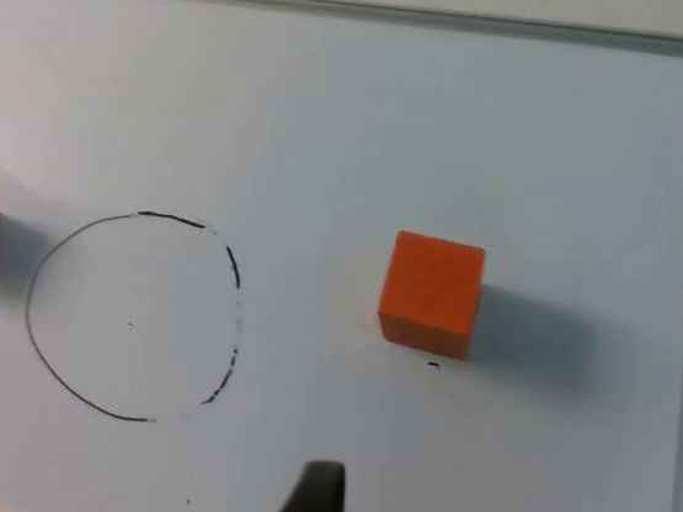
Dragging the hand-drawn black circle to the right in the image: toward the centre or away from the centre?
toward the centre
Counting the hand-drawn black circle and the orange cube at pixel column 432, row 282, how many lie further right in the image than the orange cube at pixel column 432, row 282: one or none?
none
